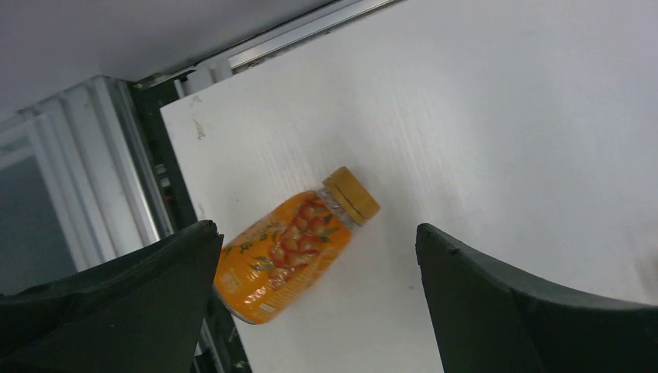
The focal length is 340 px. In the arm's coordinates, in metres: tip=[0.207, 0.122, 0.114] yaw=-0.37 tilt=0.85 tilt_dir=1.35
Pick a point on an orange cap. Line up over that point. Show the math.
Orange cap: pixel (359, 205)
Where the gripper would land: (337, 212)
Gap right in the image ≈ 0.013 m
Gap up in the image ≈ 0.004 m
Image right, in the arm's axes = (cos(yaw), sin(yaw)) = (cos(-0.37), sin(-0.37)) = (0.932, -0.362)
Image up, in the arm's axes = (-sin(yaw), cos(yaw)) = (0.362, 0.932)
Move = gap right × image right + gap up × image up = 0.013 × (0.932, -0.362) + 0.004 × (0.362, 0.932) = (0.014, -0.001) m
Target = tip + move = (0.207, 0.122) + (0.014, -0.001) = (0.221, 0.121) m
Distance to move = √(0.014² + (-0.001)²) = 0.014 m
Lined up before the move (within 0.02 m)? 0.014 < 0.02, so yes
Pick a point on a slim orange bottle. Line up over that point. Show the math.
Slim orange bottle: pixel (275, 259)
Where the gripper would land: (337, 212)
Gap right in the image ≈ -0.036 m
Gap up in the image ≈ -0.029 m
Image right, in the arm's axes = (cos(yaw), sin(yaw)) = (cos(-0.37), sin(-0.37)) = (0.932, -0.362)
Image up, in the arm's axes = (-sin(yaw), cos(yaw)) = (0.362, 0.932)
Move = gap right × image right + gap up × image up = -0.036 × (0.932, -0.362) + (-0.029) × (0.362, 0.932) = (-0.044, -0.014) m
Target = tip + move = (0.207, 0.122) + (-0.044, -0.014) = (0.163, 0.108) m
Distance to move = √((-0.044)² + (-0.014)²) = 0.046 m
Lined up before the move (within 0.02 m)? 0.046 ≥ 0.02, so no
